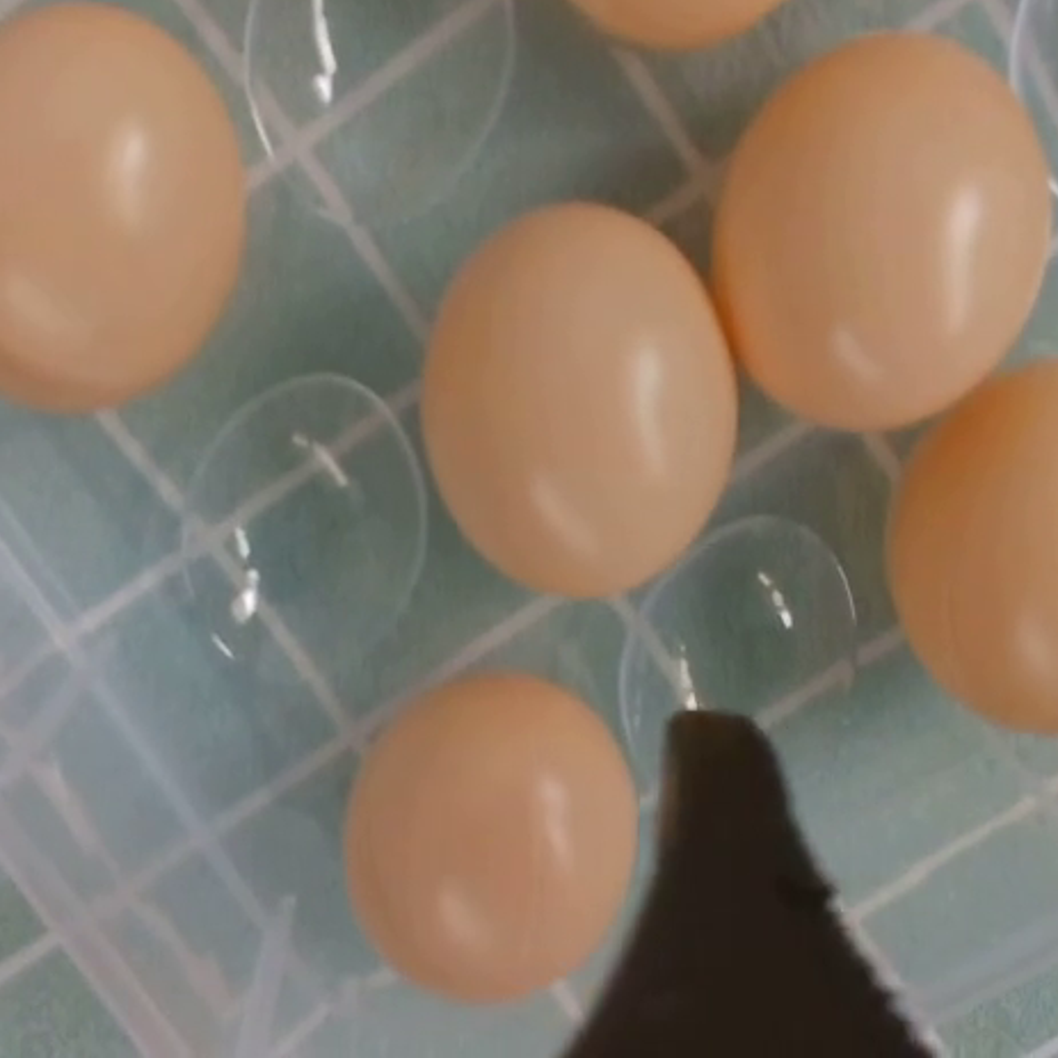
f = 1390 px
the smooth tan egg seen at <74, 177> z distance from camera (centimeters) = 17.3
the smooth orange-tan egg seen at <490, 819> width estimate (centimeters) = 4.3
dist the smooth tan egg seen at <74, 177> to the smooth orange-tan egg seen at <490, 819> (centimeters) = 10.3
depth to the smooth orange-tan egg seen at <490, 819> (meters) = 0.200
